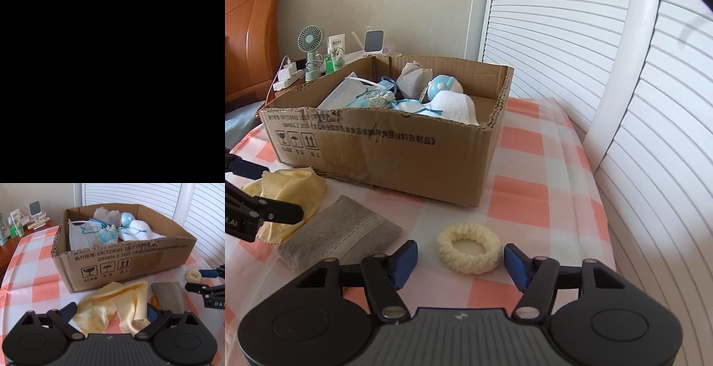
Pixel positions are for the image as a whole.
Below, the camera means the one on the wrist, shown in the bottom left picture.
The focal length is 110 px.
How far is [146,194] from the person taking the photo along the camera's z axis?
40.6cm

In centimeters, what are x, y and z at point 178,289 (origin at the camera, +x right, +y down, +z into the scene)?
(11.4, 2.6, 16.6)

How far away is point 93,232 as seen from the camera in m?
0.234

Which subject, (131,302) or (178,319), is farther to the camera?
(131,302)

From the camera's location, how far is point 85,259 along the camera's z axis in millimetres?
123

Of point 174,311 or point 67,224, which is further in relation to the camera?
point 67,224

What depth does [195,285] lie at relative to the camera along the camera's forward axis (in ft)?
0.517

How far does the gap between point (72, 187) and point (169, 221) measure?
84.5 cm

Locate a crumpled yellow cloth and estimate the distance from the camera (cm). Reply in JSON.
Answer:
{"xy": [118, 303], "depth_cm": 13.0}

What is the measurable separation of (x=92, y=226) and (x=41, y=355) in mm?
265

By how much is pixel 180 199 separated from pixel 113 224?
0.296m

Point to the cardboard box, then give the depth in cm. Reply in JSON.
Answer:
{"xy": [155, 260], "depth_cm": 16.9}

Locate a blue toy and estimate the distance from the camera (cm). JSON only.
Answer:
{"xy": [126, 219], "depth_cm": 26.3}

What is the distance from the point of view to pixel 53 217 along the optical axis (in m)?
0.721

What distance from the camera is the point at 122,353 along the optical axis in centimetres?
4.3

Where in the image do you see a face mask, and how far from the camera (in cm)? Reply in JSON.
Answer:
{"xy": [80, 237], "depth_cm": 22.3}

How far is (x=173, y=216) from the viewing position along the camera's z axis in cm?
35.1

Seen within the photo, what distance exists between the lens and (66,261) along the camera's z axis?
0.115 meters

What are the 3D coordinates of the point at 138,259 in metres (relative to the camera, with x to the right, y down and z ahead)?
(0.037, -0.022, 0.154)

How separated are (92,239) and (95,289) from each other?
0.369ft

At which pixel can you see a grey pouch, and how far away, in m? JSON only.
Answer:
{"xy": [106, 215], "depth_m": 0.255}

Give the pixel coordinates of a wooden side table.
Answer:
[6, 252]
